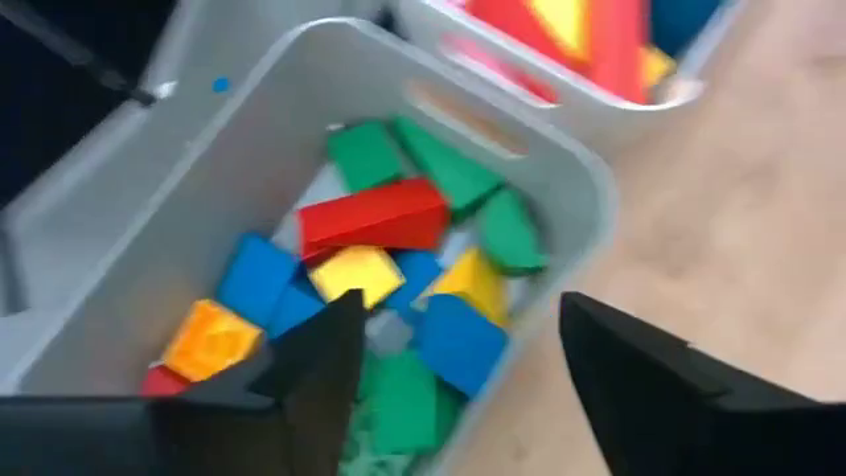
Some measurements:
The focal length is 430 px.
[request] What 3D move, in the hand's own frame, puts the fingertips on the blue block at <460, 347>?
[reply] 0.1 inches to the right / 1.6 inches down / 1.8 inches forward
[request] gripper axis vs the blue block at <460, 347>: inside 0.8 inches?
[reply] No
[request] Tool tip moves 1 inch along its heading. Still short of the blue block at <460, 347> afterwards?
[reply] Yes
